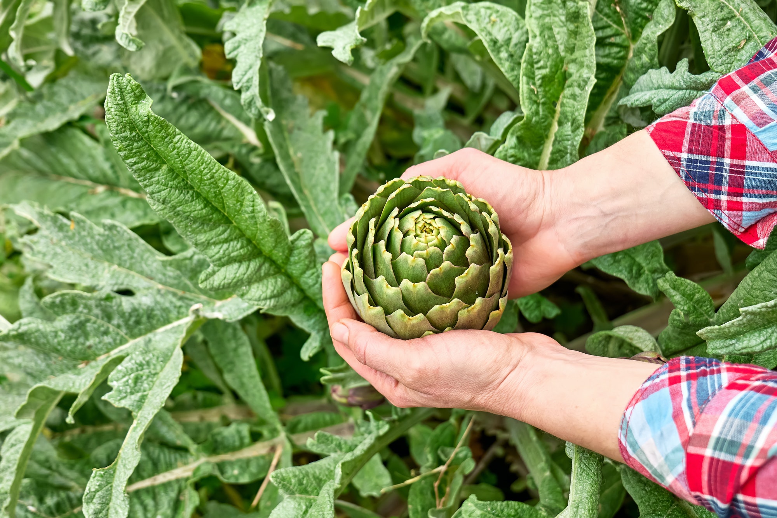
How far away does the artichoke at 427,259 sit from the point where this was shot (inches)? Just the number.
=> 21.2
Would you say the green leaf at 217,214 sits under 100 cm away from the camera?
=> yes
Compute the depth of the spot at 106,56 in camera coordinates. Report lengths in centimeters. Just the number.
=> 78.1
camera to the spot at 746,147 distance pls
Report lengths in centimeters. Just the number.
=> 53.6
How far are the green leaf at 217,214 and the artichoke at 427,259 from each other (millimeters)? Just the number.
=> 153
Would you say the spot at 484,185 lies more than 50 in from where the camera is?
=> no
